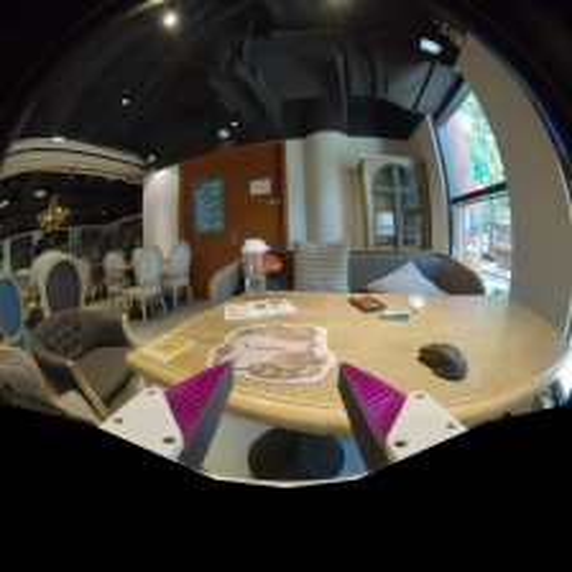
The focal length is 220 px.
Of the surface at (185,213) and the black mouse at (443,361), the one with the larger depth is the surface at (185,213).
As for the surface at (164,282) and the surface at (435,386), the farther away is the surface at (164,282).
The nearer to the camera, of the surface at (346,192) and the pale patterned mat at (274,353), is the pale patterned mat at (274,353).
The distance from the camera to the sofa at (384,274) is five feet.
The surface at (141,180) lies at a distance from the pale patterned mat at (274,353) of about sixteen feet.
From the viewpoint of this photo, the surface at (182,312) is ten feet away.
The Euclidean distance from the black mouse at (443,361) to the surface at (182,312) measures eleven feet.
